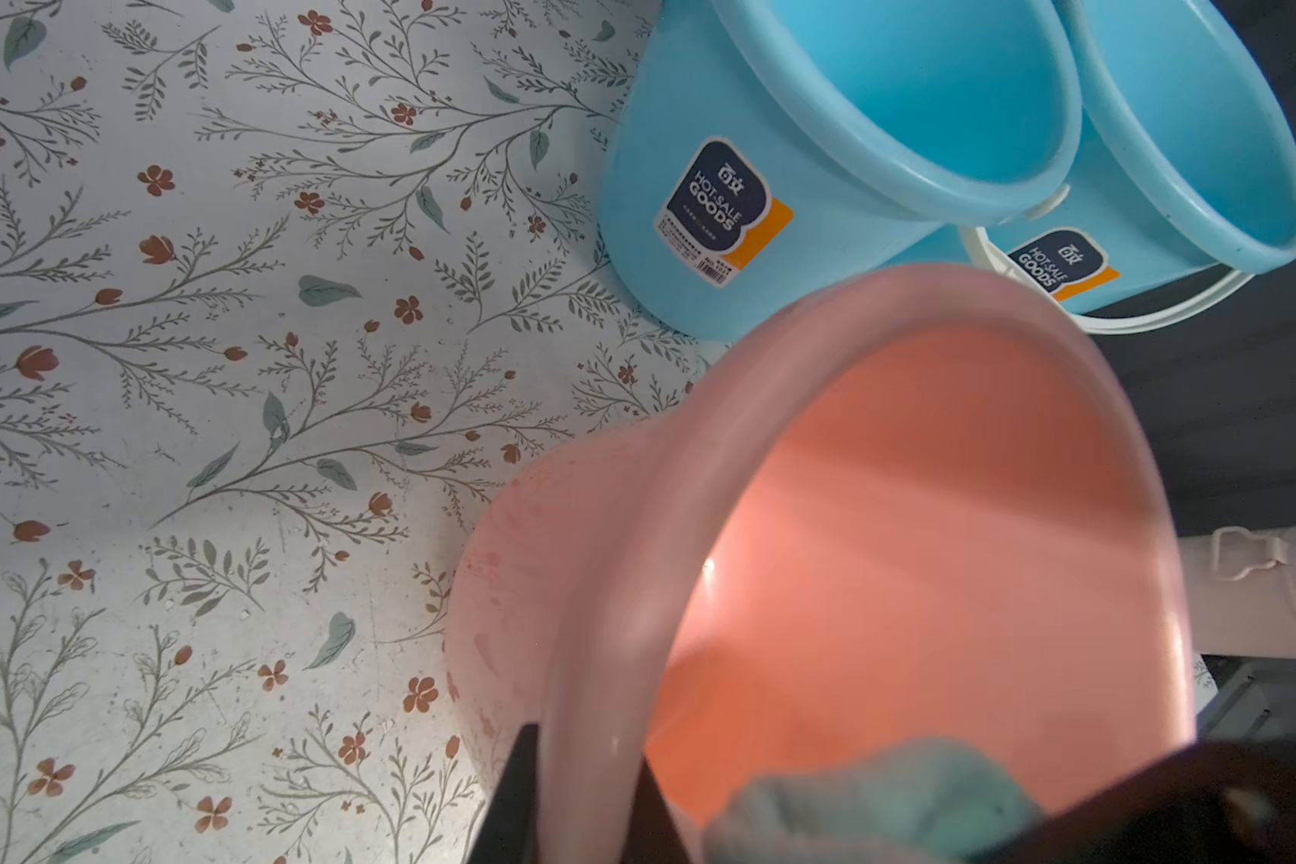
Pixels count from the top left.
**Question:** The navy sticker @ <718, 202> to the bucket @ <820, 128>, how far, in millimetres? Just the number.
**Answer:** 64

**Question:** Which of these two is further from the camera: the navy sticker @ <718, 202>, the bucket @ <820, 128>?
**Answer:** navy sticker

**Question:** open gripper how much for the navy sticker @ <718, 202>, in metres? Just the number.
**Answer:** 0.039

